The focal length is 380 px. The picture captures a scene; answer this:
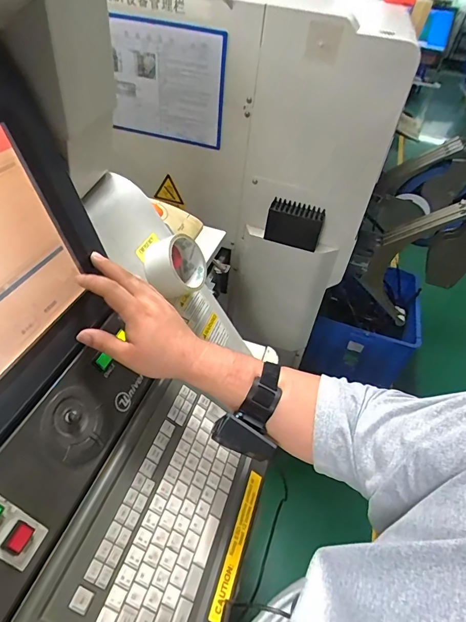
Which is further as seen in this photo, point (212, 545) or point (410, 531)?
point (212, 545)

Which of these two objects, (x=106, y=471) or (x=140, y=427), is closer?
(x=106, y=471)

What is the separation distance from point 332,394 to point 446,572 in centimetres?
21.2

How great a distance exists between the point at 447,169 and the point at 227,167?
94.2 centimetres

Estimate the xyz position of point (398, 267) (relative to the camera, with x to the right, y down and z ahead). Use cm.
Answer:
(84.8, -22.2, 197.0)

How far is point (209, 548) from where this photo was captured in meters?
0.463

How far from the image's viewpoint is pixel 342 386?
451 mm

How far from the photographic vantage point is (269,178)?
2.909ft

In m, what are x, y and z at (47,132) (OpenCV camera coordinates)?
(-0.198, -0.191, 0.411)

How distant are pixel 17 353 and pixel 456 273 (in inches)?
47.91

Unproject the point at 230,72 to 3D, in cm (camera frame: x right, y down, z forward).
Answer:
(-0.5, -49.5, 79.8)

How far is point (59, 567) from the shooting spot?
37.4 cm

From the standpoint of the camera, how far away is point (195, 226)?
790 millimetres

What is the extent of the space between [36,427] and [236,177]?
72.4 centimetres

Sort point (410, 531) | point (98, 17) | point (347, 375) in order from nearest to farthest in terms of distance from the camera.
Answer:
point (410, 531) < point (98, 17) < point (347, 375)

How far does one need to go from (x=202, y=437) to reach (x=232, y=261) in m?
0.622

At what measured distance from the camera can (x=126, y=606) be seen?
1.274 feet

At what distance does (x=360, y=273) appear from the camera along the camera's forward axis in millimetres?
1273

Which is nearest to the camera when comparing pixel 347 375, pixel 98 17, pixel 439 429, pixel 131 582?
pixel 439 429

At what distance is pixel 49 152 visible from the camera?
0.413 metres

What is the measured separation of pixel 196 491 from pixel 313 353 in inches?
56.57

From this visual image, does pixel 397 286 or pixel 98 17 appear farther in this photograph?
pixel 397 286

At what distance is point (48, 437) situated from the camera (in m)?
0.397
